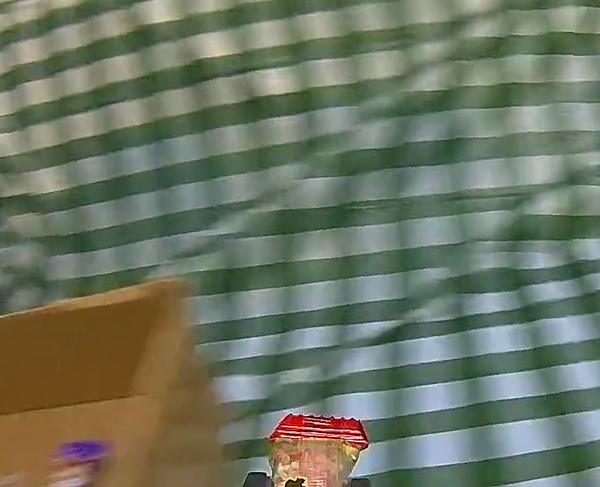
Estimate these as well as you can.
how far is the spot at pixel <515, 49> from the spot at pixel <15, 425> in real life
Answer in a sentence. Answer: It's about 24.5 inches.
How far back from the lens is the spot at pixel <47, 121>? Answer in a sentence. Answer: The camera is 29.2 inches from the spot at pixel <47, 121>.
what is distance of the spot at pixel <86, 470> to the camera
Tell me briefly. Answer: Looks like 16.4 inches.
